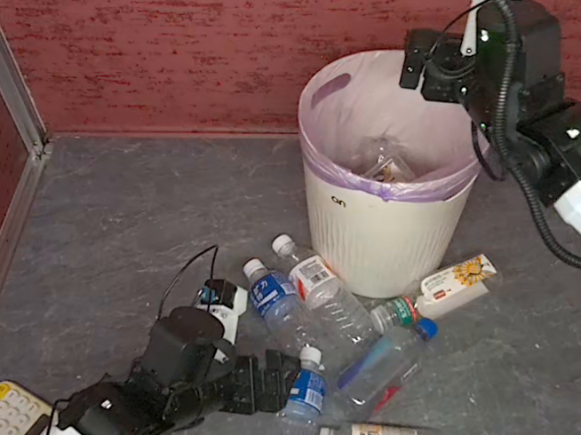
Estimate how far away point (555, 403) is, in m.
0.911
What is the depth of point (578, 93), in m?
1.186
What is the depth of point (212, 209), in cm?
113.4
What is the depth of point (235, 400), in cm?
71.8
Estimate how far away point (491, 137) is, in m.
0.586
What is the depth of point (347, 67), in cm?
93.4
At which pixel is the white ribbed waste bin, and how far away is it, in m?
(392, 249), 0.902 m
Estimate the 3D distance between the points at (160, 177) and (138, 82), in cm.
17.8
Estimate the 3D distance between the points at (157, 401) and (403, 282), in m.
0.473
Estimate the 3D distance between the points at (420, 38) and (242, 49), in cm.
52.1
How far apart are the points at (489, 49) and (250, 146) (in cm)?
74.8
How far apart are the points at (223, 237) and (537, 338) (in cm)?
53.1
